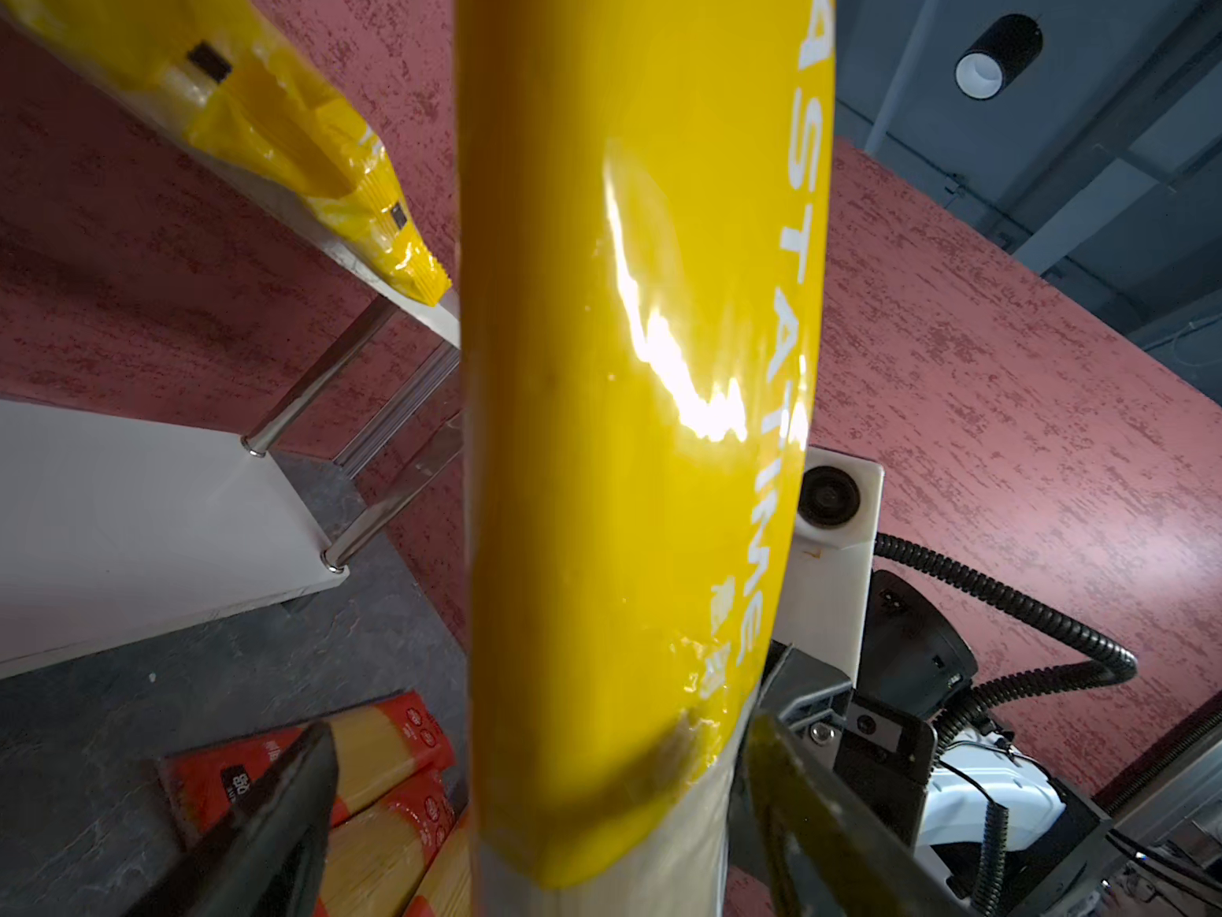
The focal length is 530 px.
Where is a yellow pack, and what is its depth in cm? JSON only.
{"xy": [166, 35], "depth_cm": 9.7}
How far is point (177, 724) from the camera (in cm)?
39.5
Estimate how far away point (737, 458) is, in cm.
7.7
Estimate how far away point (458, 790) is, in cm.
58.4
